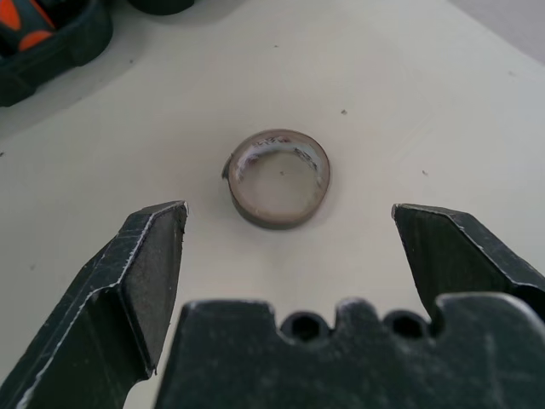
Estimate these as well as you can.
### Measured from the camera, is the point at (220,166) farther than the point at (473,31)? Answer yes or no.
no

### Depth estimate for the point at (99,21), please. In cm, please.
around 18.9 centimeters

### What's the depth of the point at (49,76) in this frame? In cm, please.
around 19.1 centimeters

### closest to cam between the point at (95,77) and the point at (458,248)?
the point at (458,248)

